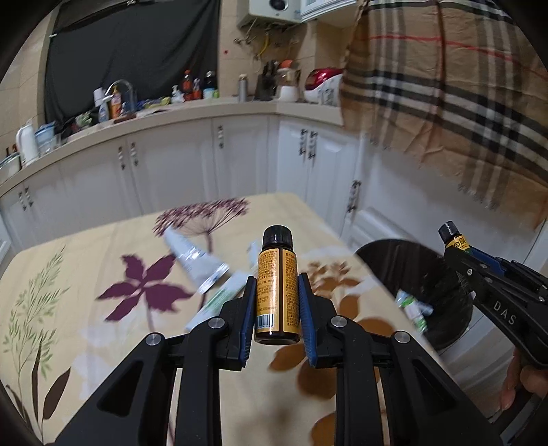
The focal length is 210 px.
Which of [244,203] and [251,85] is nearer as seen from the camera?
[244,203]

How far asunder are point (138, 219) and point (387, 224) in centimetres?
64.1

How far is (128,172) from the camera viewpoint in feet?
2.662

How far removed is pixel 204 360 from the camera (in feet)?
0.181

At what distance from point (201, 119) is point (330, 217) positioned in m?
0.747

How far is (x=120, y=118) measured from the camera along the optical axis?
72.8 centimetres

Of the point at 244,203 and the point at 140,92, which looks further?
the point at 140,92

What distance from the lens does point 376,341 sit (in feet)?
0.224

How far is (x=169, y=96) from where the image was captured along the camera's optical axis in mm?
1131

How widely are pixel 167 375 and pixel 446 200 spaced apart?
1.841ft

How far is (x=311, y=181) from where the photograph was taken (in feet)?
2.950

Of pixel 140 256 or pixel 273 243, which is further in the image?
pixel 140 256

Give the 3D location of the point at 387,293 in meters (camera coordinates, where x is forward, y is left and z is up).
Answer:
(0.213, -0.128, -0.073)

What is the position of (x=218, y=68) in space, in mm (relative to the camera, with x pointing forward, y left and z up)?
(1134, 419, 1163)

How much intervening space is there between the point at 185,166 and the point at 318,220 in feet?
2.838

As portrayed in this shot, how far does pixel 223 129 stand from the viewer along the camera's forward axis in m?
0.931

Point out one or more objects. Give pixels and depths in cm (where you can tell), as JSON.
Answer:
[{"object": "cabinets", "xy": [171, 172], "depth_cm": 92.8}, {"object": "floral tablecloth", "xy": [102, 342]}]

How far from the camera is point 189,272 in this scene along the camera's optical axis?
219mm
